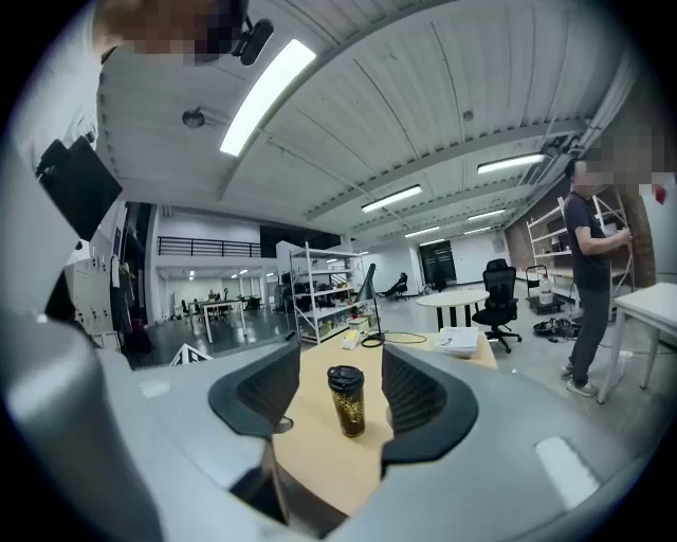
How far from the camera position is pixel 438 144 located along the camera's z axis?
5.392ft

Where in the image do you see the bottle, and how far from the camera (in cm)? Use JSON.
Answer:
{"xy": [346, 401], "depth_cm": 29.7}

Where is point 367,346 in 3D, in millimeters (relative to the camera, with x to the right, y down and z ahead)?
(147, 468, 889)

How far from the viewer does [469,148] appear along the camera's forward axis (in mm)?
1502

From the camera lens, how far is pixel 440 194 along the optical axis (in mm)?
3067

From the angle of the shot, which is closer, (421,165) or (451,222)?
(421,165)

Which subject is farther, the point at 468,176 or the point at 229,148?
the point at 468,176

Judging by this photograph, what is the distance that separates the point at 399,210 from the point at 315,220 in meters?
2.128

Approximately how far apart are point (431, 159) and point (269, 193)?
260.0 cm

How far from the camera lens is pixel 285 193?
2519mm

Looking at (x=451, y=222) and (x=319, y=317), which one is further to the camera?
(x=451, y=222)

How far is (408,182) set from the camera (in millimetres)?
2596

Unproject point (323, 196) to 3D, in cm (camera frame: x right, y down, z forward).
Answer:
(-37.6, -136.5, 283.3)

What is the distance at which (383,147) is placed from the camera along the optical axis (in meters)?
1.751

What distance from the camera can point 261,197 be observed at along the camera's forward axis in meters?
2.487

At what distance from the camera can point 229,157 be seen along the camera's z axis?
144.1cm

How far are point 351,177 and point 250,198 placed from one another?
70.36 inches

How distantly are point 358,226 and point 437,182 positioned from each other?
2491mm
